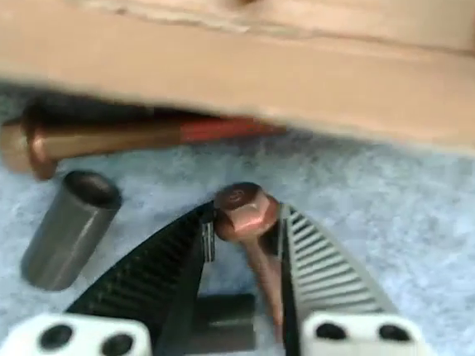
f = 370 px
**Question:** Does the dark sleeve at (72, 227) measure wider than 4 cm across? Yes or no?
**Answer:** No

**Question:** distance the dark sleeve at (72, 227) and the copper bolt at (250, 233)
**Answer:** 5 cm

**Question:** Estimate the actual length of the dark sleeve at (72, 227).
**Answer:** 4 cm

